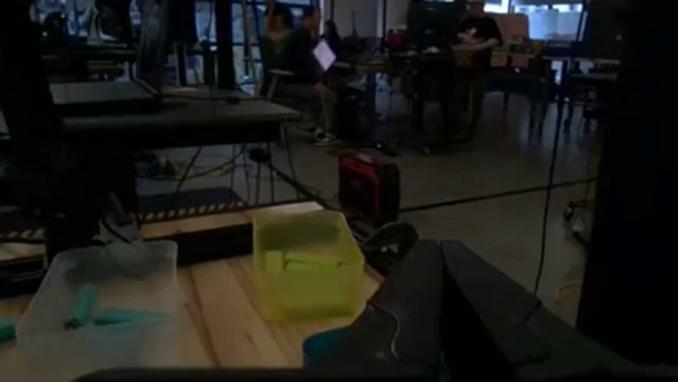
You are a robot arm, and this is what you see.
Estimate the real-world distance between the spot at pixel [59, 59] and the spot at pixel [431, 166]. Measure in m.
Close to 2.799 m.

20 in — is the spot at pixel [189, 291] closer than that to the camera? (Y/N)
N

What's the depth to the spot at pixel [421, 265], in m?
Somewhere near 0.089 m.

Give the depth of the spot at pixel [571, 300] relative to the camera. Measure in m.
Estimated at 2.229 m.

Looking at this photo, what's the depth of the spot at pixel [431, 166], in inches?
The camera is 170.1 in from the spot at pixel [431, 166].

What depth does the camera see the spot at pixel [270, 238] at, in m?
That's 0.725 m.

